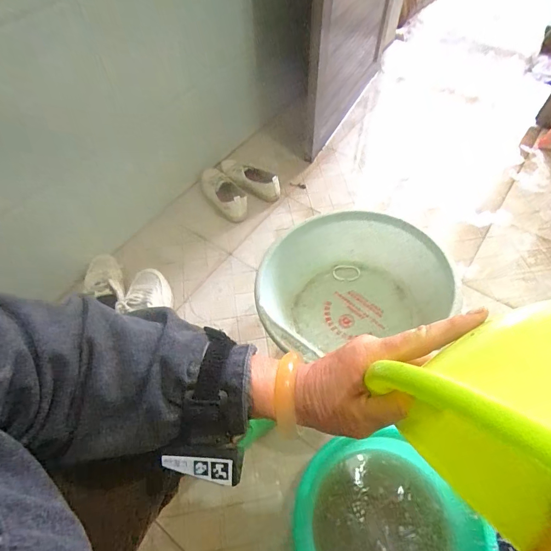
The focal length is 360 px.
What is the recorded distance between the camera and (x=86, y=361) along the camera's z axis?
0.933 feet

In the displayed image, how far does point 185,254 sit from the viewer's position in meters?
1.131

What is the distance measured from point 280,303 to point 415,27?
2.040m

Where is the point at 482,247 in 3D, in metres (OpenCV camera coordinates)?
(0.646, -0.086, 1.122)

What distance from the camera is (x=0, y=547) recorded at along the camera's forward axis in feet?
0.573

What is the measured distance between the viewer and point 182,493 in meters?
0.757

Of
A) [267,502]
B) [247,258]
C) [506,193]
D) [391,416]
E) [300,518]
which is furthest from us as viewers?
[506,193]

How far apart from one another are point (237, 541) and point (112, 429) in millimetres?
610

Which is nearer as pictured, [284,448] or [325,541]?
[325,541]

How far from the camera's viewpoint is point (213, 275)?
1.097m

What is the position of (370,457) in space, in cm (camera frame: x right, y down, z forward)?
(20.2, 38.6, 76.3)

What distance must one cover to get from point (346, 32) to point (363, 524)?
127.6 cm

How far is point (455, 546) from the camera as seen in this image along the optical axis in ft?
2.216

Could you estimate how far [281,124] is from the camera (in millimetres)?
1266

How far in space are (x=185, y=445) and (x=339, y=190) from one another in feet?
3.570

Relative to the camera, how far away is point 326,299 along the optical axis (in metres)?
0.750

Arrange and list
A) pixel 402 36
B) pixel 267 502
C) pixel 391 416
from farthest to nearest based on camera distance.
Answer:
pixel 402 36 > pixel 267 502 > pixel 391 416

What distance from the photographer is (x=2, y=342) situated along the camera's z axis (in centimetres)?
24.4

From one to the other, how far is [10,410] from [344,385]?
0.237 meters

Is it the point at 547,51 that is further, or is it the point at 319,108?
the point at 547,51

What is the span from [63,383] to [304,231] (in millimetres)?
555

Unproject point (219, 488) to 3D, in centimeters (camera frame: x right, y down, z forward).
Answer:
(-12.1, 45.7, 77.2)

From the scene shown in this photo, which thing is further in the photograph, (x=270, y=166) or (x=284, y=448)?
(x=270, y=166)
